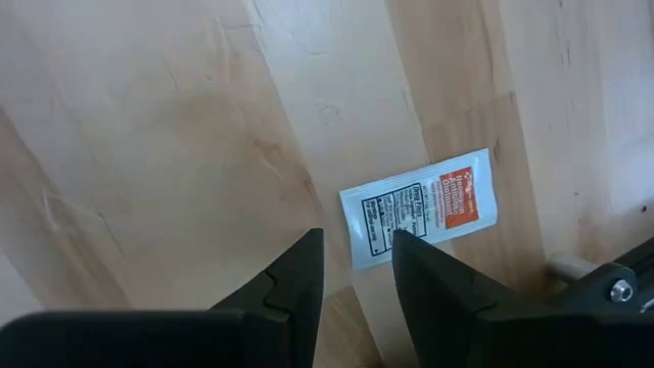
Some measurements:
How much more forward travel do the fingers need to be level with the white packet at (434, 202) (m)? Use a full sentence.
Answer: Along the tool axis, the white packet at (434, 202) sits beyond the tool tip by 0.024 metres.
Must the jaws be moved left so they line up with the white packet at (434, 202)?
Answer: no
